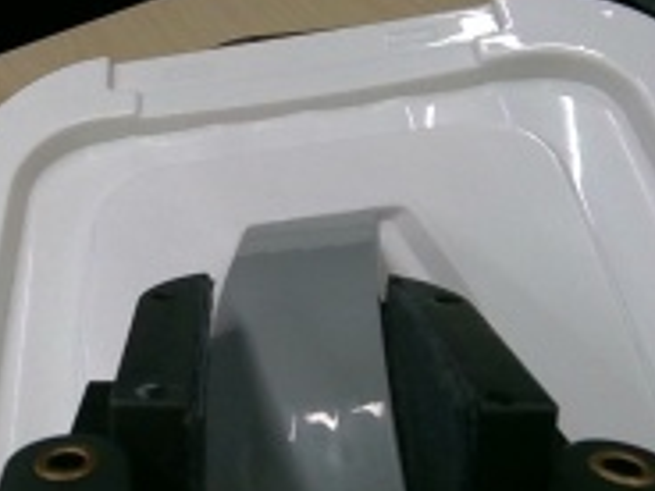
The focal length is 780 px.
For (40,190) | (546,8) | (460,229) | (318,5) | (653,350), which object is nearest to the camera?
(653,350)

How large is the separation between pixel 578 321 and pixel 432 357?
0.060 meters

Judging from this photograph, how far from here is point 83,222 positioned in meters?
0.161

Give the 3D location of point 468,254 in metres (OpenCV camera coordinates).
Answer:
(0.025, 0.002, 0.144)

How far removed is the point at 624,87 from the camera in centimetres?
17.8

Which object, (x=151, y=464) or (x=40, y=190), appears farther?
(x=40, y=190)

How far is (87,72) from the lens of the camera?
18.5cm

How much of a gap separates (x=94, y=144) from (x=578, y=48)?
0.112 metres

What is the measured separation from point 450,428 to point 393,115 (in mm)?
108

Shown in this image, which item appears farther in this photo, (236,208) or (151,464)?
(236,208)

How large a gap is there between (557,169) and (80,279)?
0.097 m

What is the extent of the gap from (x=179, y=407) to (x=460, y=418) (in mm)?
26

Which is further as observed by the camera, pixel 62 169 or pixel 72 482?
pixel 62 169

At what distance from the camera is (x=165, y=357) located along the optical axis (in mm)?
77

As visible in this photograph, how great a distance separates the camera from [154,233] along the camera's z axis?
0.156 m

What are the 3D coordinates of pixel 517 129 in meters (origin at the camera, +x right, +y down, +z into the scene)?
(0.039, -0.024, 0.170)

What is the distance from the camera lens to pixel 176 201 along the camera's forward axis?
0.161 metres

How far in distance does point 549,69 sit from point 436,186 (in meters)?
0.048

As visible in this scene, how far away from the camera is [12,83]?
543 mm

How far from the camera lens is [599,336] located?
13.1 cm

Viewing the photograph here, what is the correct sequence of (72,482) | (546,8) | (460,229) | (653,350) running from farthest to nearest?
(546,8)
(460,229)
(653,350)
(72,482)

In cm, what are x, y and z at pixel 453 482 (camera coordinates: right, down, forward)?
(1.2, 2.2, 7.4)

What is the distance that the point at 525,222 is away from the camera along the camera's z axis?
0.488 feet
